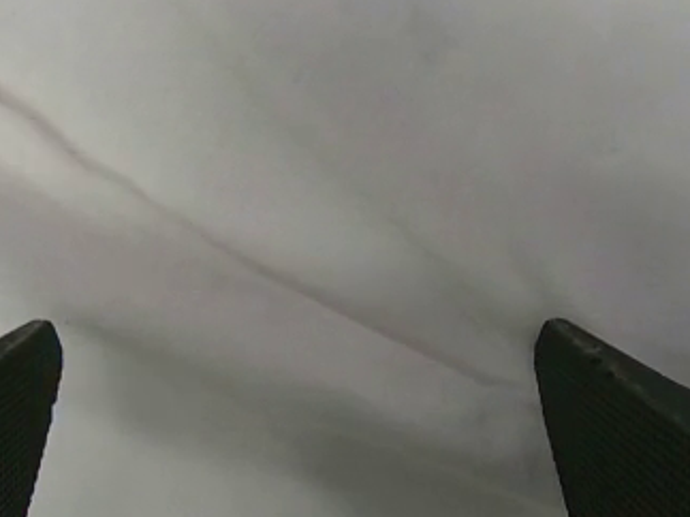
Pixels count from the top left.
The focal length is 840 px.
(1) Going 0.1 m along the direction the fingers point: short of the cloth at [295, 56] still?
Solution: no
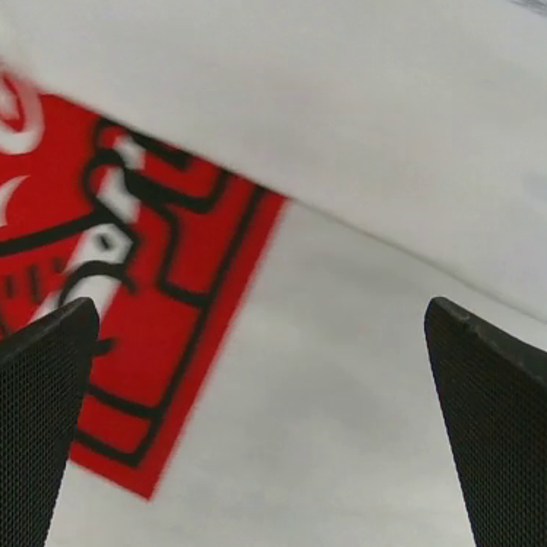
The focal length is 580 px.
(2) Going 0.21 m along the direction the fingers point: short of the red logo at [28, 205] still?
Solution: no
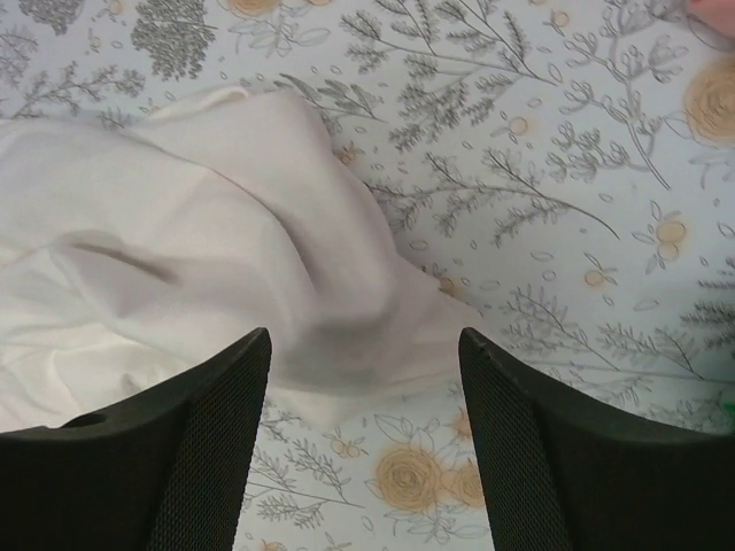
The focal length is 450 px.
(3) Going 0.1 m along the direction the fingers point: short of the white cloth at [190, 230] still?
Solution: no
